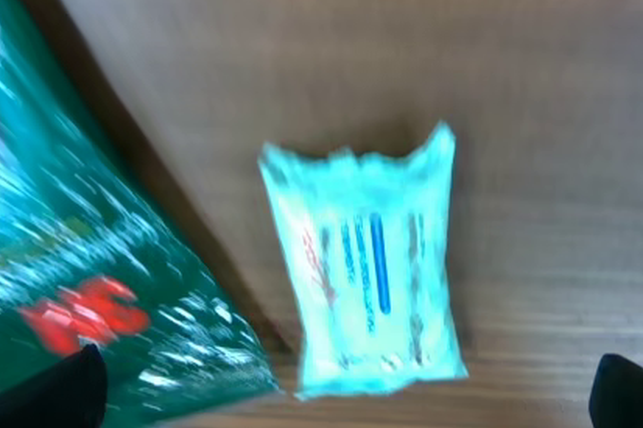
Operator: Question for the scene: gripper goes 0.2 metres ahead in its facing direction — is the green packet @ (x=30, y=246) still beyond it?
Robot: no
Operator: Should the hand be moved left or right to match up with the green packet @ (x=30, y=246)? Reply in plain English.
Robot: Relative to my fingers, the green packet @ (x=30, y=246) is on my left.
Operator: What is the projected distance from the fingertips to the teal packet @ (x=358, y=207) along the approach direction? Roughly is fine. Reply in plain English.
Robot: Ignoring sideways offset, the teal packet @ (x=358, y=207) is ahead of the fingertips along the gripper's pointing direction by 4 inches.
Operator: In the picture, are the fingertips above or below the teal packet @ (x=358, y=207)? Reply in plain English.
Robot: In the picture, the fingertips are below the teal packet @ (x=358, y=207).
